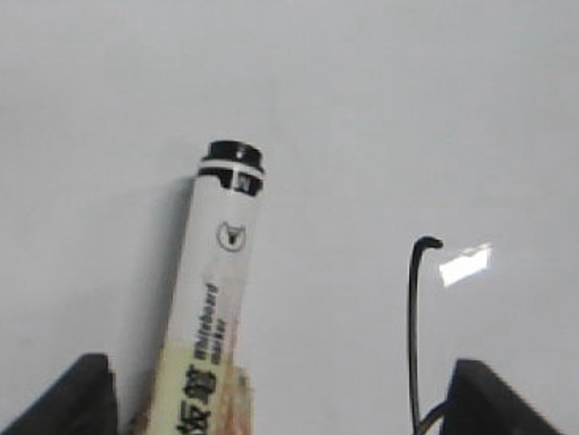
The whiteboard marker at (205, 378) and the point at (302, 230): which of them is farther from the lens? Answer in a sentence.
Of the whiteboard marker at (205, 378) and the point at (302, 230), the more remote from the camera is the point at (302, 230).

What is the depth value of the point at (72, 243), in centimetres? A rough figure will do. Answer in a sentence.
The estimated depth of the point at (72, 243) from the camera is 17 centimetres.

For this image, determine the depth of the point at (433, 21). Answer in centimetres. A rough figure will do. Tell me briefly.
The depth of the point at (433, 21) is 22 centimetres.

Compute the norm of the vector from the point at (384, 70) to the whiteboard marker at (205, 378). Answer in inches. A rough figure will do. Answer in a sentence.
The real-world distance between the point at (384, 70) and the whiteboard marker at (205, 378) is approximately 4 inches.

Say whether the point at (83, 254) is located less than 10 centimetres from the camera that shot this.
no

